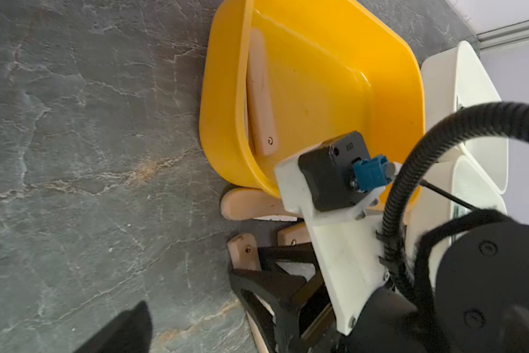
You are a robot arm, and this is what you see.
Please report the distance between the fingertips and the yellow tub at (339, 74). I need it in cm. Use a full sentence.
The gap between the jaw tips and the yellow tub at (339, 74) is about 32.1 cm.

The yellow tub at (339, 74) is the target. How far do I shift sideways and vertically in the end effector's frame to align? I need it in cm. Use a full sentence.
In the gripper's frame, pointing the fingers straight at the yellow tub at (339, 74) calls for a shift of 2.9 cm right and 4.3 cm down.

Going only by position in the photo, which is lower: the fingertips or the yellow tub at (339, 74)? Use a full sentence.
The fingertips are lower in the photo.

